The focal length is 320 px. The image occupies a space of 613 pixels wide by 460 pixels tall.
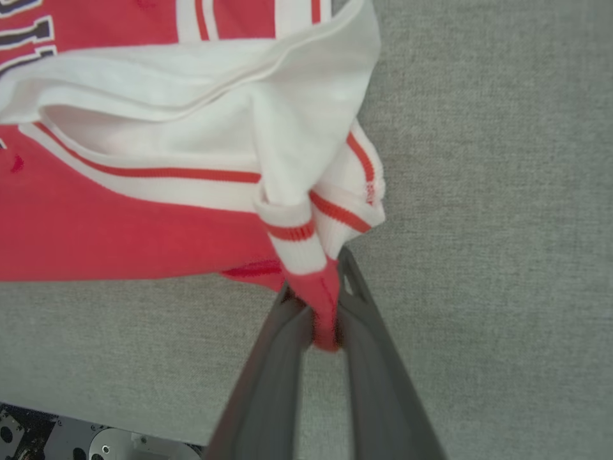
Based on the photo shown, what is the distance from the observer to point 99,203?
0.457 feet

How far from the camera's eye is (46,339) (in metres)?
0.161

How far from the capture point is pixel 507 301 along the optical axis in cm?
12.1

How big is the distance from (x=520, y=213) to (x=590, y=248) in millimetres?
29

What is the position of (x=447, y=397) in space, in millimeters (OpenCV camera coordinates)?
(59, 70, 130)

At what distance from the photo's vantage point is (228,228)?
4.97 inches

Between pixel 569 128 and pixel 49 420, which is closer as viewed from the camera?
pixel 569 128

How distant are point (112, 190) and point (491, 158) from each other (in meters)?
0.155

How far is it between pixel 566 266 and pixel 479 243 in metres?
0.033

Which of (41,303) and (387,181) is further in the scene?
(41,303)

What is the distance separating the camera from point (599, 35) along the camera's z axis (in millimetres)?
109

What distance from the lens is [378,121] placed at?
12.2 cm

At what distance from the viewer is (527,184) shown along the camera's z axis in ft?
0.381

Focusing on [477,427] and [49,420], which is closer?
[477,427]

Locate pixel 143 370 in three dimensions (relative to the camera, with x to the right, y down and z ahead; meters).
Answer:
(-0.080, 0.069, 0.154)

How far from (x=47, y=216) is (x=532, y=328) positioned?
0.710 ft

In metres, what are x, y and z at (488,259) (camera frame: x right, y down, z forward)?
(0.070, 0.012, 0.120)

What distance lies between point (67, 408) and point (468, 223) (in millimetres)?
221

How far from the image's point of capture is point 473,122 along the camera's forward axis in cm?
11.7

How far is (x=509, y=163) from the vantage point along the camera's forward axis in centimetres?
11.6

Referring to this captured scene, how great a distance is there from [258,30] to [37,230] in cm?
13.6
